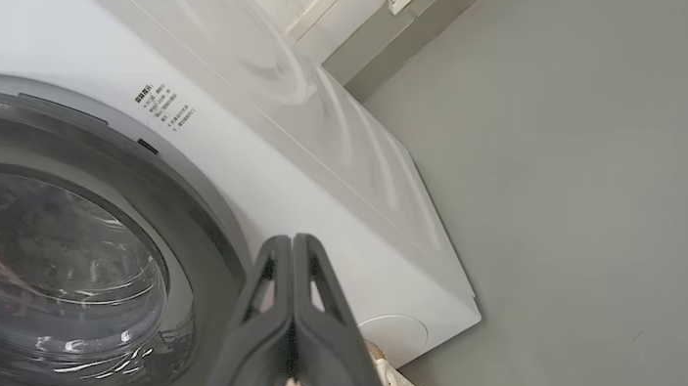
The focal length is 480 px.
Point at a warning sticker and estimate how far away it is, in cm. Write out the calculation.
Pixel: (166, 107)
Opposite edges: (142, 89), (184, 124)
Size in the image = √((184 − 142)² + (124 − 89)²) = 55 px
Real size ≈ 4.5 cm
Distance from the camera = focal length × real size / size in the image = 480 × 4.5 / 55 = 39.3 cm
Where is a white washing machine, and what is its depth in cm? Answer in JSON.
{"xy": [10, 134], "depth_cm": 38.3}
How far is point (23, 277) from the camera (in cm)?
56.9
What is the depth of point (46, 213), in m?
0.506
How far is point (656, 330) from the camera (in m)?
0.450
